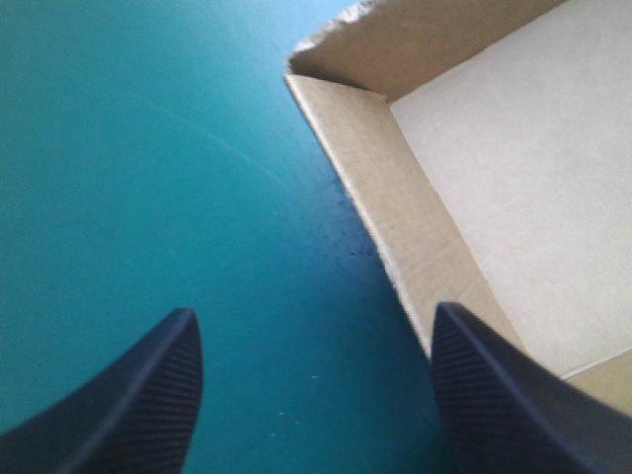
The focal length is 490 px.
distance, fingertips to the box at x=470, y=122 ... 0.20 metres
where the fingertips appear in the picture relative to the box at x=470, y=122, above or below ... below
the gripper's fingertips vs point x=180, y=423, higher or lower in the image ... higher
